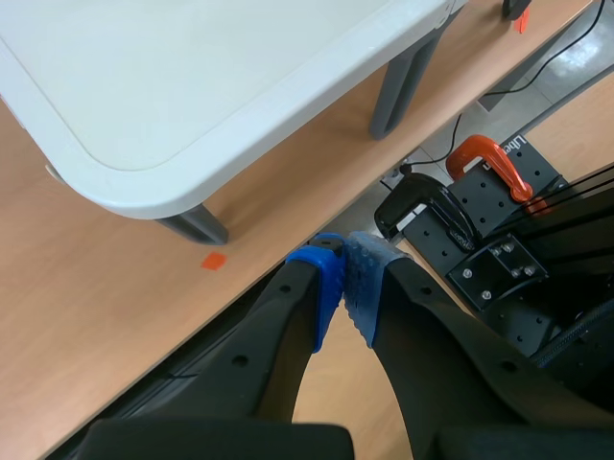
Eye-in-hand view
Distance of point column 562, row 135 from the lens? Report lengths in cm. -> 46.3 centimeters
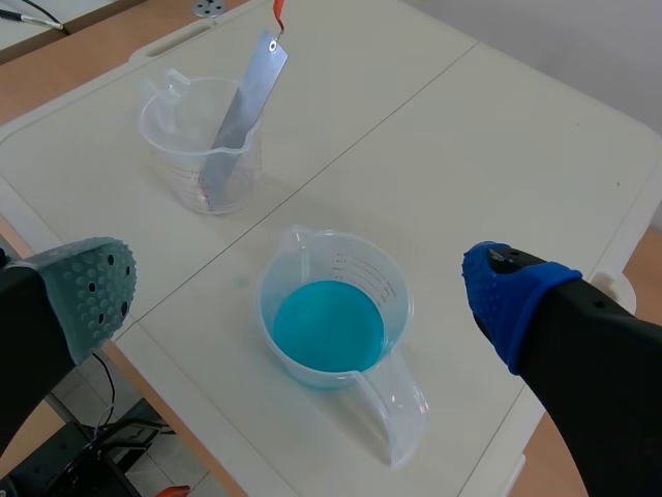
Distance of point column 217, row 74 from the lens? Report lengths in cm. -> 46.6 centimeters
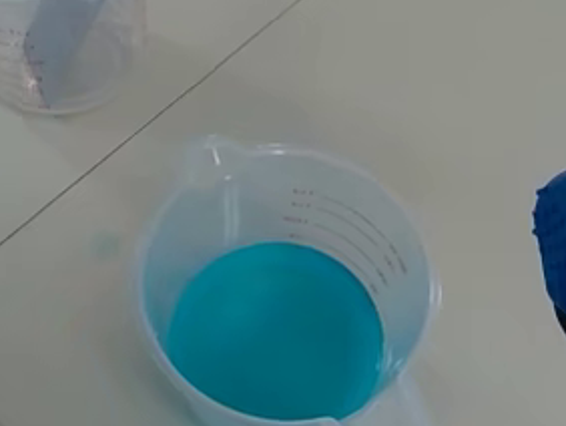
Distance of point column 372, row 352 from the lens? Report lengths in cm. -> 30.0 centimeters
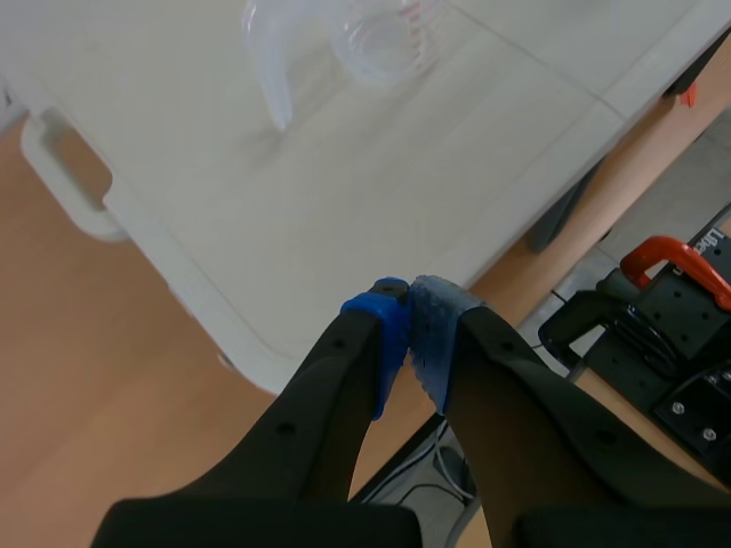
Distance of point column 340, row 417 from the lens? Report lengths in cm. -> 8.0 centimeters
